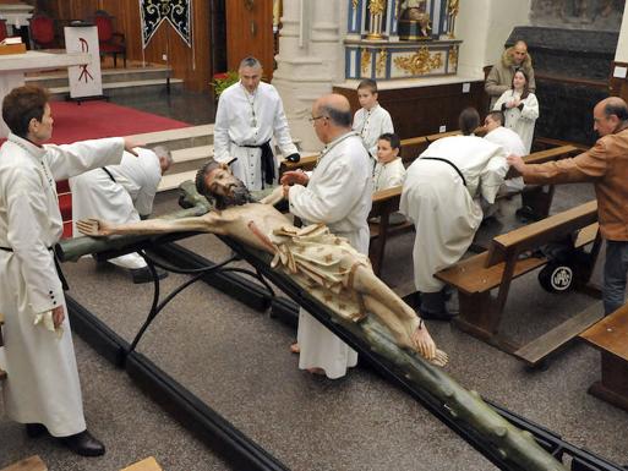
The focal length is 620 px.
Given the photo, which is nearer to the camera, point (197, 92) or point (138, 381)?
point (138, 381)

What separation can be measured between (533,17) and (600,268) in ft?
21.1

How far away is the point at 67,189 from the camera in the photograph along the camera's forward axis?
6.76 metres

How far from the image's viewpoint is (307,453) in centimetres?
324

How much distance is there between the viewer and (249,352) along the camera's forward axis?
4.17m

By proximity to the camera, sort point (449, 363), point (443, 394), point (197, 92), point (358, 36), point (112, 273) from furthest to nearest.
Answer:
point (197, 92) → point (358, 36) → point (112, 273) → point (449, 363) → point (443, 394)

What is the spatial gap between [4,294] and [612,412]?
340cm

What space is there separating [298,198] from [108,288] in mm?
2421

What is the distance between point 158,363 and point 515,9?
9.00 meters

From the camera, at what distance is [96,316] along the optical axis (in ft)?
14.9

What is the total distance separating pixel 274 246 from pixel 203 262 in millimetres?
2598

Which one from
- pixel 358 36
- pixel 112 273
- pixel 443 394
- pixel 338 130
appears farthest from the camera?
pixel 358 36

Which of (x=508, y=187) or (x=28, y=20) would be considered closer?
(x=508, y=187)

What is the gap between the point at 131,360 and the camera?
12.4 ft

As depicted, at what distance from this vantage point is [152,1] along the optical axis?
39.8 ft

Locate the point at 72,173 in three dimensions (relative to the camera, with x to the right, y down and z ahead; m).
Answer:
(-1.26, -0.33, 3.27)

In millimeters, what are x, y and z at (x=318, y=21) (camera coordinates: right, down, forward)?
(68, -2971, 8609)

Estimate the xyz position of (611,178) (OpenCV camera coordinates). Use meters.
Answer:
(1.90, -0.37, 3.93)

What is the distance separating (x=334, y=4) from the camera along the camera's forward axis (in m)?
8.59

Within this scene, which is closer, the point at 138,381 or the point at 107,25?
the point at 138,381

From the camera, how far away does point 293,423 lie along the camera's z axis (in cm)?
347

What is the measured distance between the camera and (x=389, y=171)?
5.46m

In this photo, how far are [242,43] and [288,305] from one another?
7379mm
